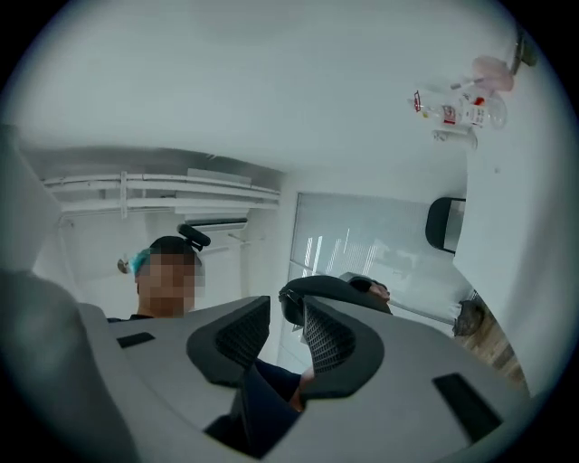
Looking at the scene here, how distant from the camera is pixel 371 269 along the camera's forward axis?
1.392 metres

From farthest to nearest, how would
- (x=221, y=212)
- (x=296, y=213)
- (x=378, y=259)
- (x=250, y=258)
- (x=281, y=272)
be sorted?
1. (x=250, y=258)
2. (x=281, y=272)
3. (x=296, y=213)
4. (x=221, y=212)
5. (x=378, y=259)

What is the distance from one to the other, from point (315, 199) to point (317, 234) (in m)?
0.490

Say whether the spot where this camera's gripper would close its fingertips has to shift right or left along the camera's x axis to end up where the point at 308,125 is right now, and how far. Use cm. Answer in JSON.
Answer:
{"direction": "right", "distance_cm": 12.3}

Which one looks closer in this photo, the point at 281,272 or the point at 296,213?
the point at 296,213

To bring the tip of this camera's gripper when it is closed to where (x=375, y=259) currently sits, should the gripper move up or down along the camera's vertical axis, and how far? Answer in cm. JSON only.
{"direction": "down", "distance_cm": 28.4}

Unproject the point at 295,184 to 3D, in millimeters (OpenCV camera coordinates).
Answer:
(127, -701, 2025)

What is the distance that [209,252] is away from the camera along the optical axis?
91.58 inches

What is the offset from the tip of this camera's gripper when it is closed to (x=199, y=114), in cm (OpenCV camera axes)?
(-46.8, -68.0, 42.6)

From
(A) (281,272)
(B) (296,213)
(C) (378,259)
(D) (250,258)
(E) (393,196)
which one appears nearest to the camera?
(E) (393,196)

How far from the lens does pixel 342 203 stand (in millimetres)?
1574

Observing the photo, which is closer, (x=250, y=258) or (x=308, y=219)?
(x=308, y=219)

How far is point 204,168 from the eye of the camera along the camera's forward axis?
163.5 centimetres

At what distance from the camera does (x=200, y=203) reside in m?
1.441

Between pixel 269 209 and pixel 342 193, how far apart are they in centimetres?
139.5

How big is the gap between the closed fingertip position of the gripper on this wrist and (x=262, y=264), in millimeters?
2804

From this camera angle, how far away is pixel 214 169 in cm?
174.7

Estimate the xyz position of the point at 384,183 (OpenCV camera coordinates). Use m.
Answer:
(0.980, -0.473, 1.176)

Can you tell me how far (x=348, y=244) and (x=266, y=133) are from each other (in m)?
1.434

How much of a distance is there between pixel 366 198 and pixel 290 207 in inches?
44.36

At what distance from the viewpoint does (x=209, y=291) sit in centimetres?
242.4

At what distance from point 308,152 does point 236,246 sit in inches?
90.27

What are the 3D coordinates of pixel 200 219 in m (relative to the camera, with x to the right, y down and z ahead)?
(-1.125, -0.137, 1.605)

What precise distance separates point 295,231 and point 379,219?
120.8 centimetres

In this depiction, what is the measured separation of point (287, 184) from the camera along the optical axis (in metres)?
2.138

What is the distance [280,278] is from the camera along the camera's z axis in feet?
8.048

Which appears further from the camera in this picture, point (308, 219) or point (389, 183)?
point (308, 219)
